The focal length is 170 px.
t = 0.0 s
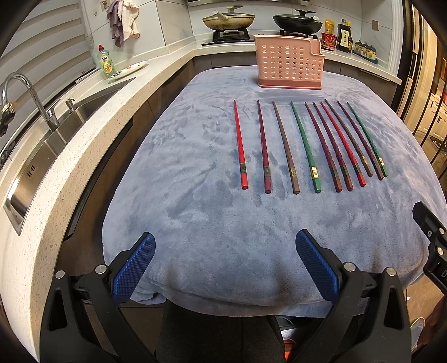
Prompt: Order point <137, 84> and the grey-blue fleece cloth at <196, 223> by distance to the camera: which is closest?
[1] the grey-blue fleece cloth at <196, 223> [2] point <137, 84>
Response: 1

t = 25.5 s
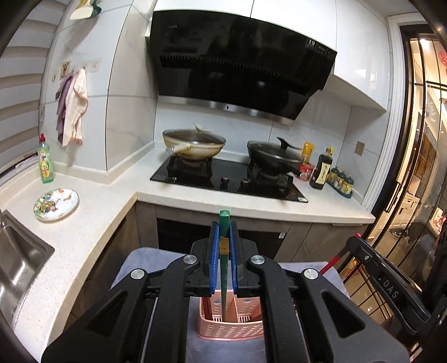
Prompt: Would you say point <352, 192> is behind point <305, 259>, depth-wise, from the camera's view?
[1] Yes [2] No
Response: 1

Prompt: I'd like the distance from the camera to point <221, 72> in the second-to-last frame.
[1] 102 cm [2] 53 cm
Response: 2

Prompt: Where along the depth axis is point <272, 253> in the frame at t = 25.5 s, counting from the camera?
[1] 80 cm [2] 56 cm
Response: 1

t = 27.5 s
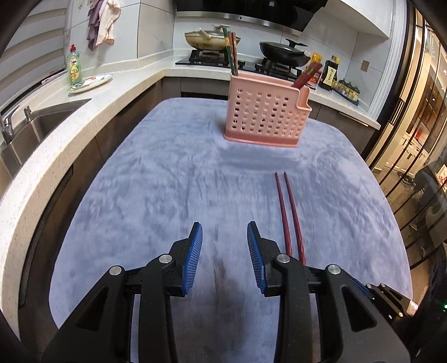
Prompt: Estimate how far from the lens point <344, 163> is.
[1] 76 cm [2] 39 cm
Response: 2

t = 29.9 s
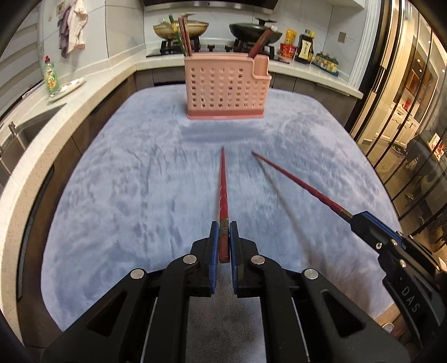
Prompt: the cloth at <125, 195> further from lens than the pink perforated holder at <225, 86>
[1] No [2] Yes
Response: 1

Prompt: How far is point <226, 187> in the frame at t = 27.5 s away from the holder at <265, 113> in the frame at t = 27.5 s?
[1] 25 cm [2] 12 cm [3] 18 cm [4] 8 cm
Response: 3

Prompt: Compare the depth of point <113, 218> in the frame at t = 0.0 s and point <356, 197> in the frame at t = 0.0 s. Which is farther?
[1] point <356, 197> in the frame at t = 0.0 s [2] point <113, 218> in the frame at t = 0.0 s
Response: 2

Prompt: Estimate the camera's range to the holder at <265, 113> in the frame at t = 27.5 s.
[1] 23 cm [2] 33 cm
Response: 2

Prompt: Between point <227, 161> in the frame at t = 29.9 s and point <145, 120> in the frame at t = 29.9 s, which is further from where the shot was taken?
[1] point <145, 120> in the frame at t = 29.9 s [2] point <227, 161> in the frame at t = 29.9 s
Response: 1

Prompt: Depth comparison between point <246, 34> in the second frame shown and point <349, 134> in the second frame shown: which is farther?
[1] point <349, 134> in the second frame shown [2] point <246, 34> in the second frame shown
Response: 1

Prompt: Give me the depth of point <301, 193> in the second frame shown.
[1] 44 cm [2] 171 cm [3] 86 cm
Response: 3

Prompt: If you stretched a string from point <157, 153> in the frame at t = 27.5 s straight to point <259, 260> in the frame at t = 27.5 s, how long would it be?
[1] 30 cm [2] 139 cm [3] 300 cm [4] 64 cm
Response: 1

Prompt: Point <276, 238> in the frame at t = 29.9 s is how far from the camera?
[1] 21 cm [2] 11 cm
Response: 1

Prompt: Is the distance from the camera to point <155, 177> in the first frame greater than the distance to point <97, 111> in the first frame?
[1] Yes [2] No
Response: 2

